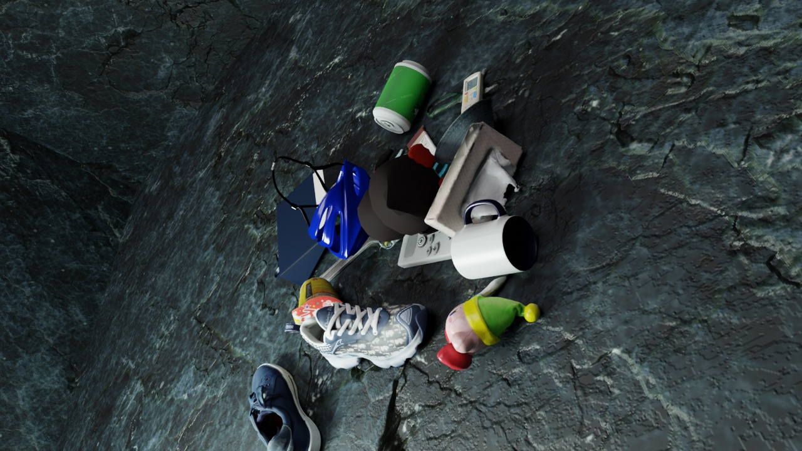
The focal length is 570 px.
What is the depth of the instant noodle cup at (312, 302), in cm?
112.9
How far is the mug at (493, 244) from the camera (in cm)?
82.8
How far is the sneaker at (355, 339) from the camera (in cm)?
96.1
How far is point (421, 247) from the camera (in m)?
0.99
